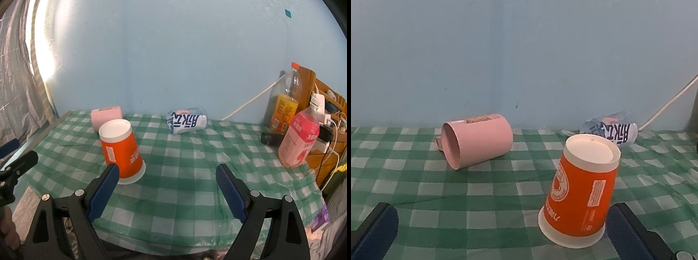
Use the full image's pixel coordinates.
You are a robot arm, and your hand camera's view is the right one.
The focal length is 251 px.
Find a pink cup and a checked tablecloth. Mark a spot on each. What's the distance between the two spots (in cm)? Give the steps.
Pink cup: at (475, 138), depth ≈ 36.1 cm
Checked tablecloth: at (462, 222), depth ≈ 28.6 cm
Difference across the image ≈ 10.0 cm
Depth difference = 36.1 - 28.6 = 7.5 cm
Total distance = √(difference across the image² + depth difference²) = √(10.0² + 7.5²) = 12.5 cm
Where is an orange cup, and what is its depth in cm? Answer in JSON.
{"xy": [580, 190], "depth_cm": 23.4}
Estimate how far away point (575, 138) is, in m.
0.26
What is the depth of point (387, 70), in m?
0.45
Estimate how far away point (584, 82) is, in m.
0.48
